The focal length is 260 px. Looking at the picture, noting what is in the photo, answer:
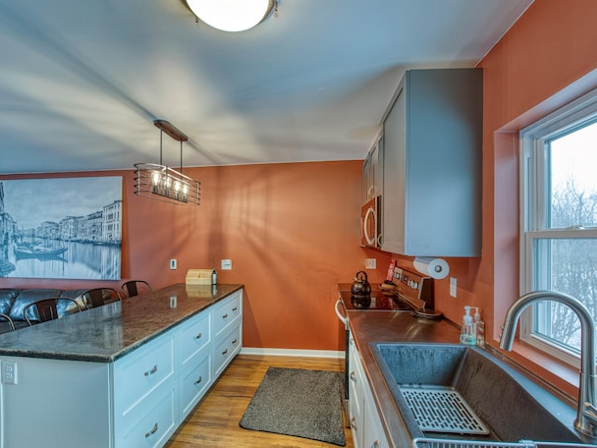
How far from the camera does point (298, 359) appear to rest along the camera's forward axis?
3001mm

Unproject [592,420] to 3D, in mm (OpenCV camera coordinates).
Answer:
(776, 519, 710)

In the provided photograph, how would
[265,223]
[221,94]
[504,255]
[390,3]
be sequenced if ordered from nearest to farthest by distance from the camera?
1. [390,3]
2. [504,255]
3. [221,94]
4. [265,223]

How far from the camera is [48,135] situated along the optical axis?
2.22 m

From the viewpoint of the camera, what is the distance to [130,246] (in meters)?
3.32

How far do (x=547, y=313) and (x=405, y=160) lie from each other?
89cm

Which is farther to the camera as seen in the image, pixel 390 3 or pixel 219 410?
pixel 219 410

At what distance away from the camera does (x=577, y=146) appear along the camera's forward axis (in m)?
1.00

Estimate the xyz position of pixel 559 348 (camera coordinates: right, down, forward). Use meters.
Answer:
(1.00, 0.47, 1.02)

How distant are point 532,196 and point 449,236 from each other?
0.37 metres

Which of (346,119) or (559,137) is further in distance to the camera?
(346,119)

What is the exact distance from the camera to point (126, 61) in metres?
1.29

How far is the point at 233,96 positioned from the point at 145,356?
1.63 m

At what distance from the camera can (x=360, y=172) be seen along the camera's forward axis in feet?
10.0

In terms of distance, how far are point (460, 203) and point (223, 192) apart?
258 cm

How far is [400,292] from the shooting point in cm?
237

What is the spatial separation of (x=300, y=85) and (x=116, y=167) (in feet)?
9.47

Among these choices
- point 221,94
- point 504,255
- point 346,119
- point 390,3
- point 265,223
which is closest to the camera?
point 390,3

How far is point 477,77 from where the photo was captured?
135 cm

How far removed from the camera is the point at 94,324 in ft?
5.30

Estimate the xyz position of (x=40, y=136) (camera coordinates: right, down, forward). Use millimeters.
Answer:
(-2238, -764, 2240)

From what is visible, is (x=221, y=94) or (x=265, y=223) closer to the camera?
(x=221, y=94)

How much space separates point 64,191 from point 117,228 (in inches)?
35.2
